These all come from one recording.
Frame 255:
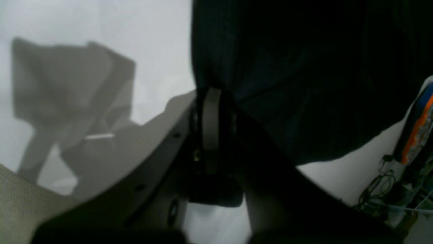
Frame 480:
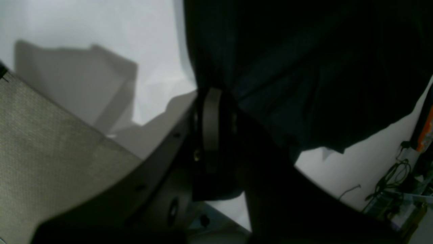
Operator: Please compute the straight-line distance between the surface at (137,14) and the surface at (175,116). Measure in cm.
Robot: 6.2 centimetres
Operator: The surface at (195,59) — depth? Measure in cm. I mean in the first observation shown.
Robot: 11.1 centimetres
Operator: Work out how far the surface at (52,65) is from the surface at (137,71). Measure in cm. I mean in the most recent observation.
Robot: 3.8 centimetres
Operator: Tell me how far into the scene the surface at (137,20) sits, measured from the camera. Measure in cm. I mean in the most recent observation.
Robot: 9.5 centimetres
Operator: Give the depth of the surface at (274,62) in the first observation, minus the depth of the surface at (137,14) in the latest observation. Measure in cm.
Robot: 5.3 centimetres
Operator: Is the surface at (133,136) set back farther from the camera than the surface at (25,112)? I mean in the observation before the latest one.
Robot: Yes
